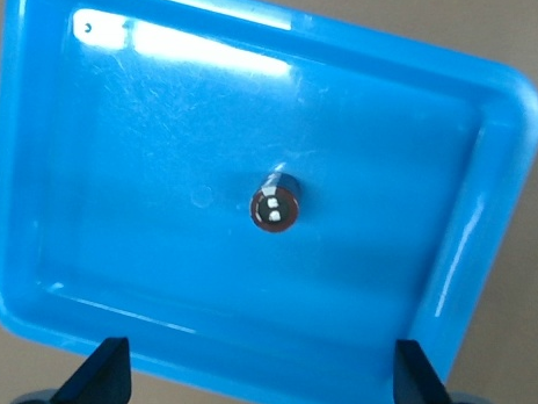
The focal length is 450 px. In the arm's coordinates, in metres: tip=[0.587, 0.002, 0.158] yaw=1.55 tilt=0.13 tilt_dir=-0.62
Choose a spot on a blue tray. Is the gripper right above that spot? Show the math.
Blue tray: at (155, 94)
Spot straight below the gripper: (292, 238)
Gap right in the image ≈ -0.090 m
Gap up in the image ≈ 0.103 m
Image right, in the arm's axes = (cos(yaw), sin(yaw)) = (cos(1.55), sin(1.55)) = (0.021, 1.000)
Image up, in the arm's axes = (-sin(yaw), cos(yaw)) = (-1.000, 0.021)
Move = gap right × image right + gap up × image up = -0.090 × (0.021, 1.000) + 0.103 × (-1.000, 0.021) = (-0.105, -0.088) m
New position = tip + move = (0.587, 0.002) + (-0.105, -0.088) = (0.482, -0.086) m
Length of the move = √((-0.105)² + (-0.088)²) = 0.137 m
Lined up (within 0.02 m)? 0.137 ≥ 0.02, so no
